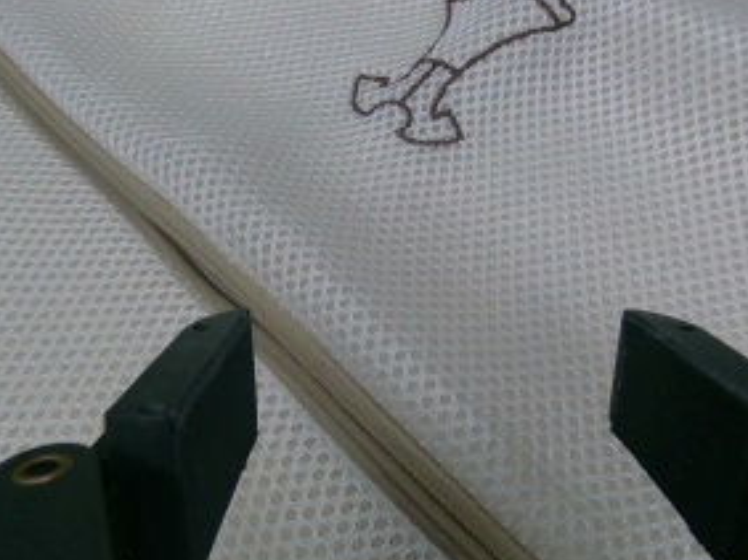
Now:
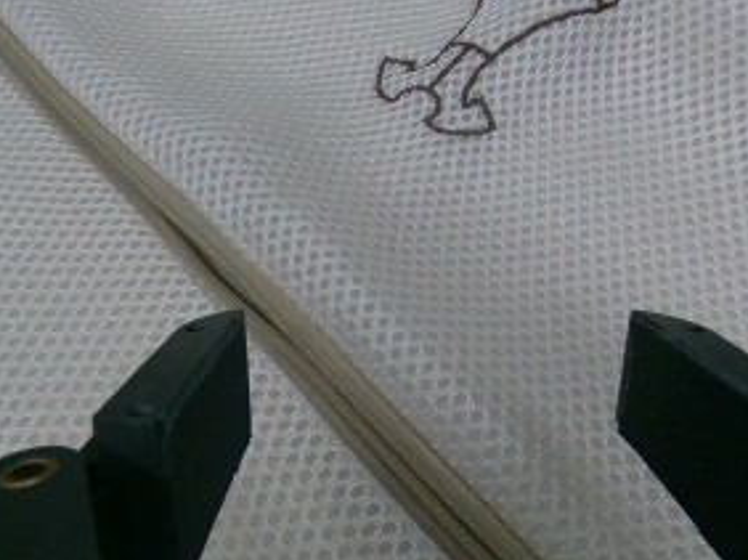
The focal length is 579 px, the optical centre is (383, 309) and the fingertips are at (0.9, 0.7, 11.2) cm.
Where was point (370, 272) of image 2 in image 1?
[345, 271]
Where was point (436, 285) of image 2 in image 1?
[408, 282]
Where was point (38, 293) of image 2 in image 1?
[33, 297]
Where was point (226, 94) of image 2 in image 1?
[210, 110]
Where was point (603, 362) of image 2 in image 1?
[581, 362]
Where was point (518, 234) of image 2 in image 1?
[485, 235]
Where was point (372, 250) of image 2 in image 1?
[348, 251]
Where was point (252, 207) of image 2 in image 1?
[235, 214]
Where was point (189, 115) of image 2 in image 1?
[176, 130]
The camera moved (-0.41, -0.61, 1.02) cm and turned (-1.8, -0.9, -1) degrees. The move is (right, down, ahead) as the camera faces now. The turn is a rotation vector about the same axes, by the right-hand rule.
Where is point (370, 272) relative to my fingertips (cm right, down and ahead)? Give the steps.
In image 1: (345, 271)
Lens distortion: small
Corrected for the turn = (345, 271) rotated by (1.8, 0.9, 1) degrees = (355, 252)
Disparity in y = 252 - 272 = -20 px
Pixels from centre = 252 - 309 = -57 px
Depth = (focal length * move down - pixels from centre * move ahead) / disparity = (579 * (-0.61) - (-57) * 1.02) / (-20) = (-353.19 - (-58.14)) / (-20) = -295.05 / (-20) = 14.8 cm
Right of the camera = (x - centre x) * depth / focal length = (370 - 383) * 14.8 / 579 = -0.3 cm
Down from the camera = (y - centre y) * depth / focal length = (272 - 309) * 14.8 / 579 = -0.9 cm
From the fingertips = (right, down, depth) - fingertips = (-0.3, -0.9, 14.8) - (0.9, 0.7, 11.2) = (-1.2, -1.6, 3.6) cm
Would the fingertips close on that exact spot? no
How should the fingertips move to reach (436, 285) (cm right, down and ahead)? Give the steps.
In image 1: (408, 282)
Lens distortion: small
Corrected for the turn = (408, 282) rotated by (1.8, 0.9, 1) degrees = (418, 264)
Disparity in y = 264 - 285 = -21 px
Pixels from centre = 264 - 309 = -45 px
Depth = (focal length * move down - pixels from centre * move ahead) / disparity = (579 * (-0.61) - (-45) * 1.02) / (-21) = (-353.19 - (-45.9)) / (-21) = -307.29 / (-21) = 14.6 cm
Right of the camera = (x - centre x) * depth / focal length = (436 - 383) * 14.6 / 579 = 1.3 cm
Down from the camera = (y - centre y) * depth / focal length = (285 - 309) * 14.6 / 579 = -0.6 cm
From the fingertips = (right, down, depth) - fingertips = (1.3, -0.6, 14.6) - (0.9, 0.7, 11.2) = (0.4, -1.3, 3.4) cm
Would the fingertips close on that exact spot? no
